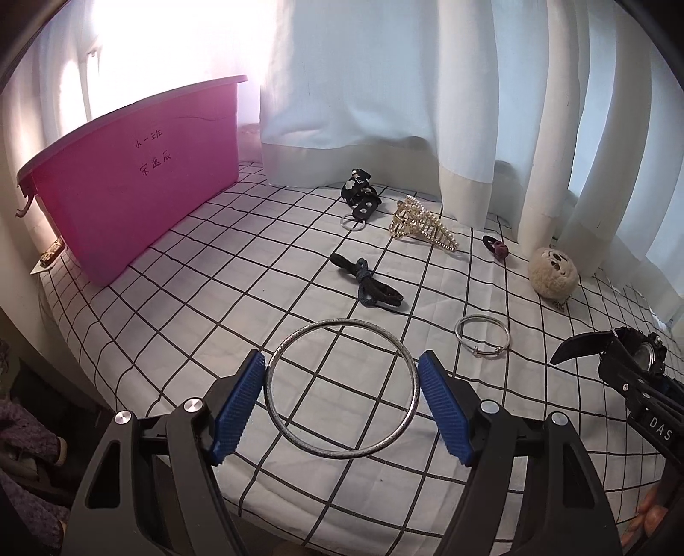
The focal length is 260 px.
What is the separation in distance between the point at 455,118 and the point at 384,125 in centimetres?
12.7

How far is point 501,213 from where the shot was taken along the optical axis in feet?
1.15

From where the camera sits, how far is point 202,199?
33.7 cm

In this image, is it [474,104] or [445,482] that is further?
[474,104]

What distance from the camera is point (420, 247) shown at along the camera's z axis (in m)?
0.28

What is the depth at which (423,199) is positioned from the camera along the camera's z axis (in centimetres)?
36.9

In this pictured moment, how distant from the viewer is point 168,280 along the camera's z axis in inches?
9.23

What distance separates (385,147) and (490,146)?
0.17m

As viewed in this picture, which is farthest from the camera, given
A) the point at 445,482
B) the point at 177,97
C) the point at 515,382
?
the point at 177,97

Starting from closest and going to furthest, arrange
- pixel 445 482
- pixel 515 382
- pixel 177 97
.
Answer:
pixel 445 482
pixel 515 382
pixel 177 97

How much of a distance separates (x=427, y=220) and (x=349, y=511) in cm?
28.1

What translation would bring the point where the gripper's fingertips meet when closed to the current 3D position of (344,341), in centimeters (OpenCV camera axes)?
(0.2, 0.7, 6.6)

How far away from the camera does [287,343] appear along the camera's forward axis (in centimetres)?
13.5

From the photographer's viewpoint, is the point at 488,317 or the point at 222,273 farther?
the point at 222,273

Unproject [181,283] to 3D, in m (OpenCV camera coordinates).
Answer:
(-0.164, -0.003, 0.232)

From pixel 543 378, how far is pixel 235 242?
342 mm

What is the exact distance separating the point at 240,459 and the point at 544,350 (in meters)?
0.27

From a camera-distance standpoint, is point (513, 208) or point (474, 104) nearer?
point (474, 104)

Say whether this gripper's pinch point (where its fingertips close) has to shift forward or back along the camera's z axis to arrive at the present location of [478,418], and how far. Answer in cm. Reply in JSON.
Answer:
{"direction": "back", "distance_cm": 6.5}

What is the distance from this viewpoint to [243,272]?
9.66 inches

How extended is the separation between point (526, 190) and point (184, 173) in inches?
17.52

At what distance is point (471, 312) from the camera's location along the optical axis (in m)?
0.22

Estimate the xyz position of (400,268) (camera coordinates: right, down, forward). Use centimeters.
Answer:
(5.8, -1.8, 25.6)

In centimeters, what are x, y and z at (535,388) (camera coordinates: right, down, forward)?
(16.0, 8.5, 16.1)

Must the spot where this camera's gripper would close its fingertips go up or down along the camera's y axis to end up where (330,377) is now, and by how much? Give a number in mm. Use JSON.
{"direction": "down", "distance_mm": 29}

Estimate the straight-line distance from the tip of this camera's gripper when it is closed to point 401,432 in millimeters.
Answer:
49

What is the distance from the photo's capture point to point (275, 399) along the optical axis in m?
0.16
